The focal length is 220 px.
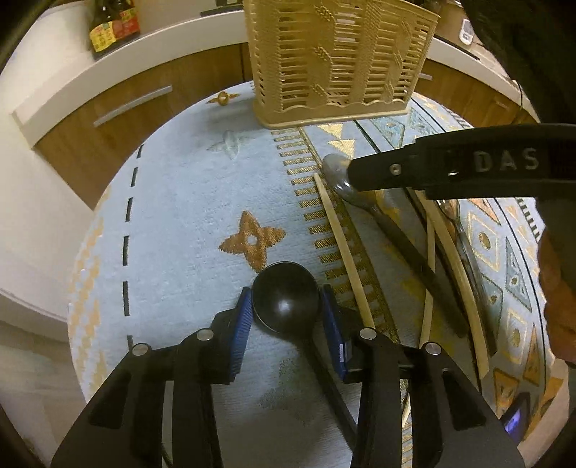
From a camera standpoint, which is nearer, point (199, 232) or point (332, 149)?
point (199, 232)

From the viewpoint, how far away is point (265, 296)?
11.3 cm

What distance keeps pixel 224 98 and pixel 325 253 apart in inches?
9.05

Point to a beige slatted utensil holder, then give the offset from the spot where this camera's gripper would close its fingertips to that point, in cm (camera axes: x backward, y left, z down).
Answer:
[334,61], offset (-0.9, -4.0, -18.5)

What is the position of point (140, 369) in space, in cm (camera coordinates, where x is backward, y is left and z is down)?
(-5.3, 5.0, 4.5)

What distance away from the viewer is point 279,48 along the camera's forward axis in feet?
0.404

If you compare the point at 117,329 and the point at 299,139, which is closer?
the point at 117,329

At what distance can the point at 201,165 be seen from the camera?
178mm

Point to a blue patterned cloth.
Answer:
[187, 201]

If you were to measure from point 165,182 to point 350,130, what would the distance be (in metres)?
0.183

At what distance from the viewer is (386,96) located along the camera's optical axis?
0.188 metres

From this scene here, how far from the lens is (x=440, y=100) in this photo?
0.364 meters

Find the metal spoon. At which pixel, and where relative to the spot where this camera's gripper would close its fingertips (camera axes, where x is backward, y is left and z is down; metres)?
(338, 176), offset (-0.023, -0.037, -0.080)

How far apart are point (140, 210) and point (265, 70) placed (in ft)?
0.517

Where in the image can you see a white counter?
[64,94]

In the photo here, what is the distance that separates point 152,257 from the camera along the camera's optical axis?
0.140m

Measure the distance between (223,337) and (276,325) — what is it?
3.8 centimetres

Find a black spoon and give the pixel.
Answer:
(286, 296)

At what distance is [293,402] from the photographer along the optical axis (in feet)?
0.332

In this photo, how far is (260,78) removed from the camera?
15.4 cm

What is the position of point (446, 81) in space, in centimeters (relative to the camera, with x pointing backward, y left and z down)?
(-30.6, -36.0, -35.9)

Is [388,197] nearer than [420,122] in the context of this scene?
Yes
